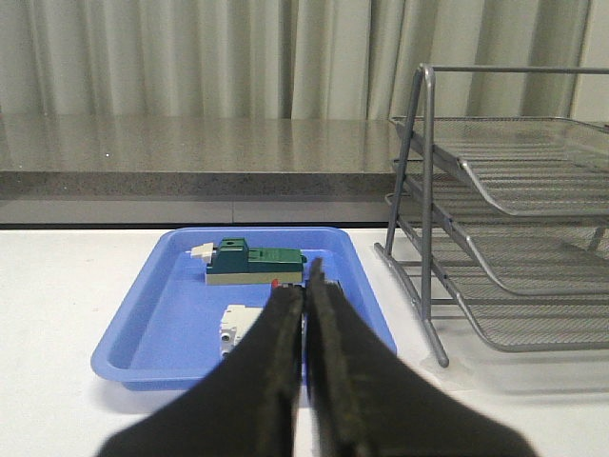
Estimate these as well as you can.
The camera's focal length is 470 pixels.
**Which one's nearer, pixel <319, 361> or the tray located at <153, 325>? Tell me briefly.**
It looks like pixel <319, 361> is nearer.

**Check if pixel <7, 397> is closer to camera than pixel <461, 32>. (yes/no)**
yes

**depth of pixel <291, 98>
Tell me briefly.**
1.294 meters from the camera.

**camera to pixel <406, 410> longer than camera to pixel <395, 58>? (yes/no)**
no

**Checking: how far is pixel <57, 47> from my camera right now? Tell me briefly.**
Pixel <57, 47> sits about 1.193 meters away.

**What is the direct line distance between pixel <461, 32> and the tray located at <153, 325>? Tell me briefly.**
Just about 1.132 meters.

